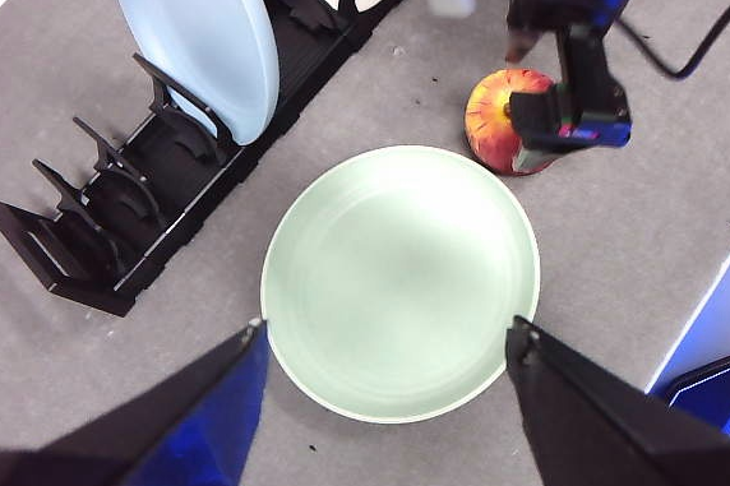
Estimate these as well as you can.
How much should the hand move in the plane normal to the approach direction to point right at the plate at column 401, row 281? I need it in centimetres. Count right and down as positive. 0.9, 12.1
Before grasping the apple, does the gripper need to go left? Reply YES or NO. NO
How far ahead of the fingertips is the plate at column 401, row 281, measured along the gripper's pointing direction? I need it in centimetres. 27.2
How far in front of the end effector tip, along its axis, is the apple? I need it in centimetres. 27.9
